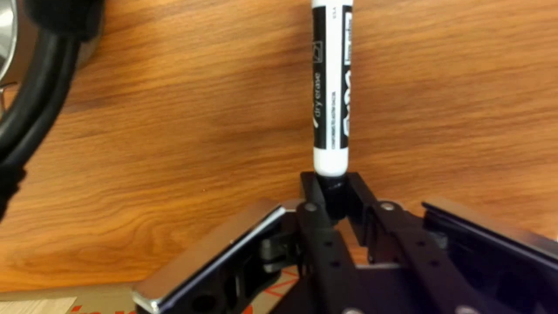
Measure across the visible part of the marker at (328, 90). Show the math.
True size: about 1.7 cm
Edges: (313, 90), (350, 90)
Apparent size = 350 - 313 = 37 px
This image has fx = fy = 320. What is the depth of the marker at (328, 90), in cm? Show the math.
Distance = focal length * true size / apparent size = 320 * 1.7 / 37 = 14.7 cm
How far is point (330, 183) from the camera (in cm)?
16.0
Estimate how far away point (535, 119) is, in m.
0.19
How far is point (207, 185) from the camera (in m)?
0.23
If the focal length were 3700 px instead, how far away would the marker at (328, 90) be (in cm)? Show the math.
Distance = focal length * true size / apparent size = 3700 * 1.7 / 37 = 170.0 cm
